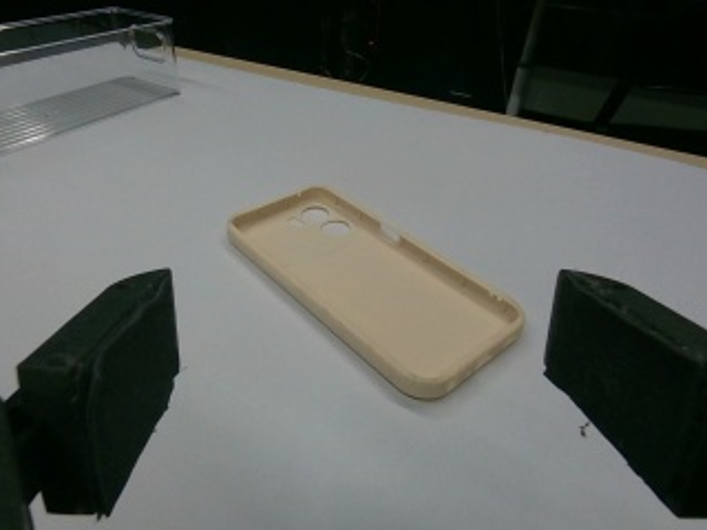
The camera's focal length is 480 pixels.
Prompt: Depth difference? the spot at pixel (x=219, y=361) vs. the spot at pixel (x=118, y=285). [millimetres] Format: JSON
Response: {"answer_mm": 131}

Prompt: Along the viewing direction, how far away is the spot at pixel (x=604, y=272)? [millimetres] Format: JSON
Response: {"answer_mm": 287}

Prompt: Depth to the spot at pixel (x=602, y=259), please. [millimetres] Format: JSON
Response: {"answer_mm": 298}

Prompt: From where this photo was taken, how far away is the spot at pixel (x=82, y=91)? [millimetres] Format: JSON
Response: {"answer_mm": 416}

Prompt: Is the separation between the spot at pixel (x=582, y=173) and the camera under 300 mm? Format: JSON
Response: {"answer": false}

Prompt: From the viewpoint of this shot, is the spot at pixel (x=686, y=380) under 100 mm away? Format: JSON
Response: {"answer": true}

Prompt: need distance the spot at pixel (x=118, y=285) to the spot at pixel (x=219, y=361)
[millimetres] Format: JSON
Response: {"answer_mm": 138}

